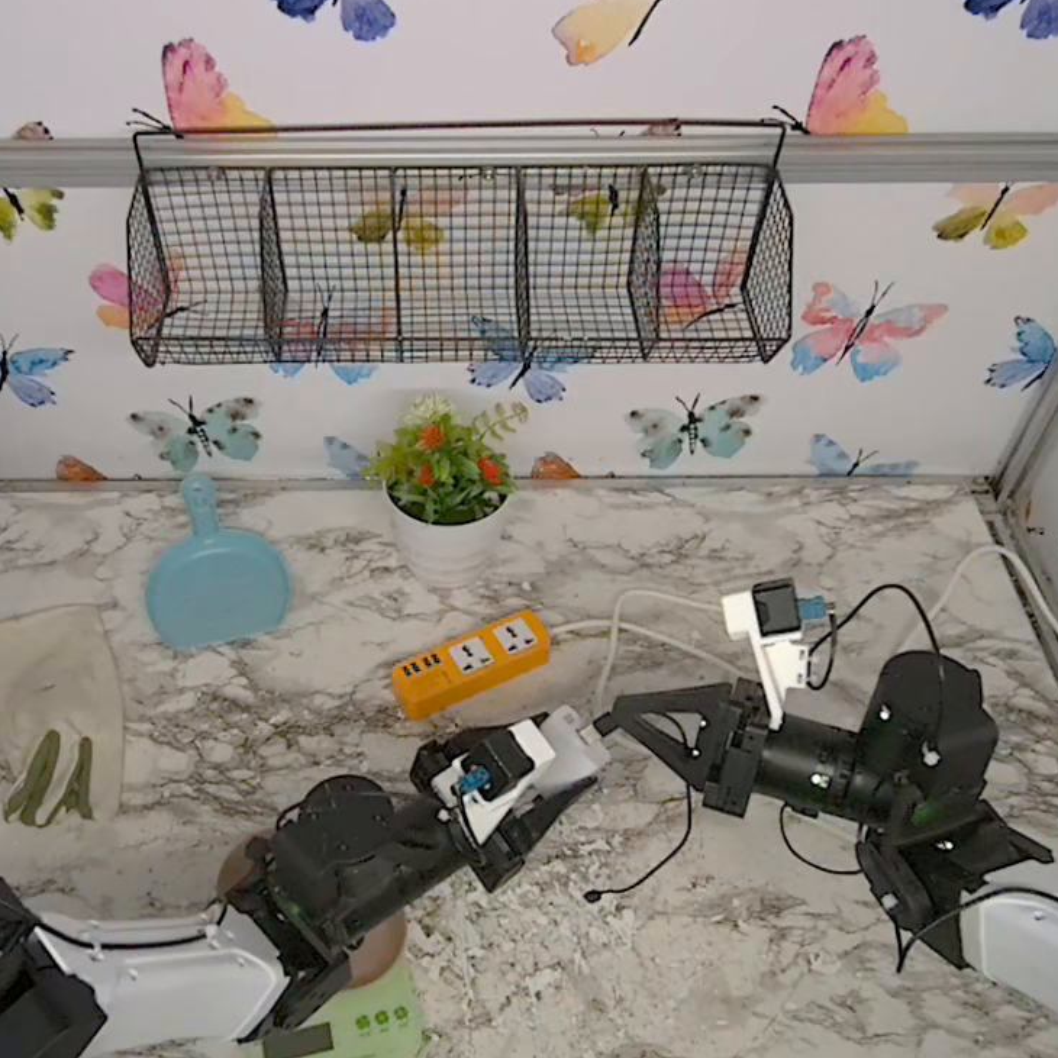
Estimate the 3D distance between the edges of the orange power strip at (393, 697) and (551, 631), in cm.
16.8
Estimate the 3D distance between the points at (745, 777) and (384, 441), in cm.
49.9
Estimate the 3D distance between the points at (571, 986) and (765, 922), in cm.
17.5
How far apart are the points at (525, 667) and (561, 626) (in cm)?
6.7
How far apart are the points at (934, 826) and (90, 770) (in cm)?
70.2
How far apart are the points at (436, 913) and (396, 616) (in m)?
0.318
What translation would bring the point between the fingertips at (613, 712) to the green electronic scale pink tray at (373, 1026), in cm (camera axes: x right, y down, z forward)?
-17.1, 25.2, 8.8
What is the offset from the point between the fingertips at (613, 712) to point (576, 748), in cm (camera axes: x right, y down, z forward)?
-2.6, 2.5, 0.0
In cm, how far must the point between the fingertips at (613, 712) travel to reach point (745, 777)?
10.5
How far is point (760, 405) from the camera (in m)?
1.201
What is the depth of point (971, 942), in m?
0.599
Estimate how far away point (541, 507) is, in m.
1.220
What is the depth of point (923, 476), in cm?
126.5
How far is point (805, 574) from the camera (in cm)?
115.6
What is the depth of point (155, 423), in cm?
121.1
